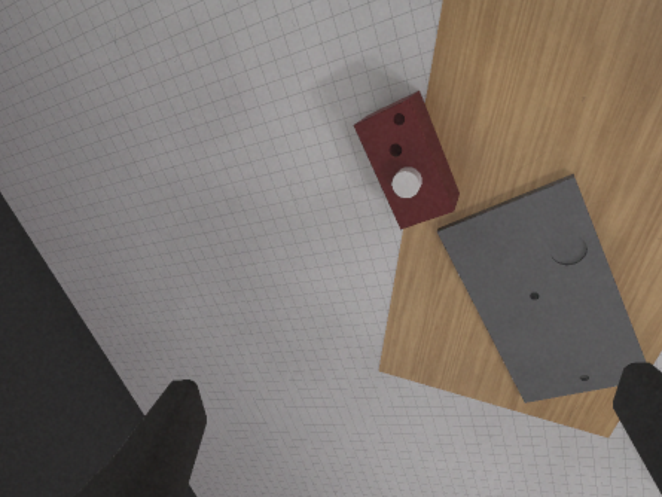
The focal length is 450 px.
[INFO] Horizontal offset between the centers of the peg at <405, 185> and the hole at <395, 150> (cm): 2.4
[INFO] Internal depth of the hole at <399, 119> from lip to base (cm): 0.7
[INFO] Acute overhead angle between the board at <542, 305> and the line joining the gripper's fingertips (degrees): 62
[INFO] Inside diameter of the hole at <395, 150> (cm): 0.9
